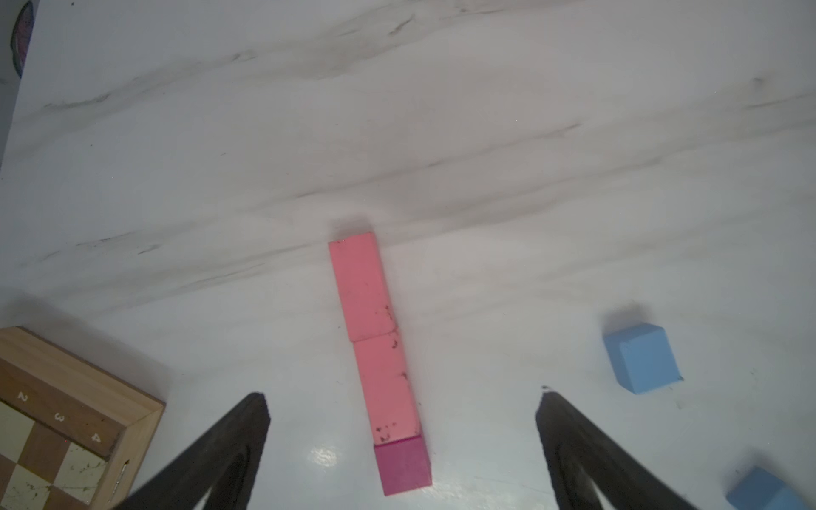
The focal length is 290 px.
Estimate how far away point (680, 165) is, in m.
0.18
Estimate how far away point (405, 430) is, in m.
0.17
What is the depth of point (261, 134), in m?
0.20
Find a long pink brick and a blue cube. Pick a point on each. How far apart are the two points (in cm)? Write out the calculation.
Long pink brick: pixel (355, 253), depth ≈ 17.7 cm
Blue cube: pixel (644, 365), depth ≈ 16.8 cm
Gap across the image ≈ 18.2 cm
Depth gap = 17.7 - 16.8 = 0.9 cm
Distance = √(gap across the image² + depth gap²) = √(18.2² + 0.9²) = 18.2 cm
